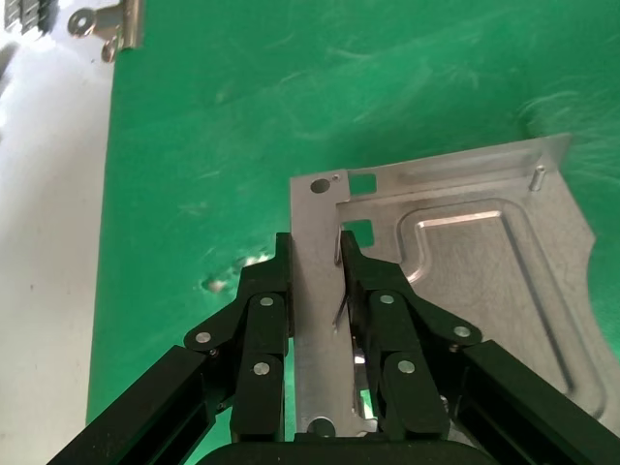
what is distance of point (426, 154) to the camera Point (426, 154) sits about 0.205 m away.
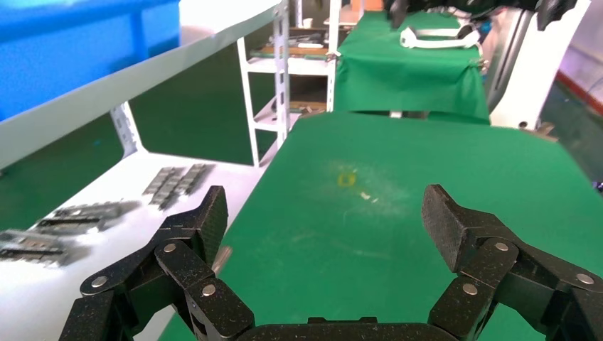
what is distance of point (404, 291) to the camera Point (404, 291) sits about 0.389 m away.
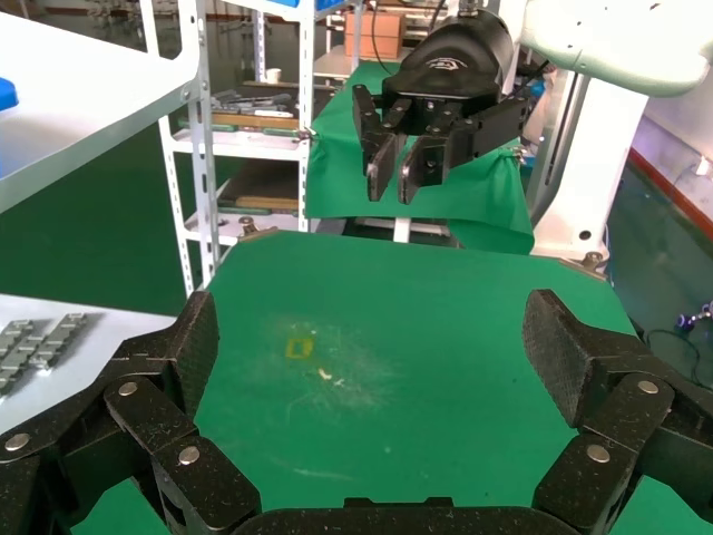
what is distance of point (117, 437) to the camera Point (117, 437) sits about 0.099 m away.
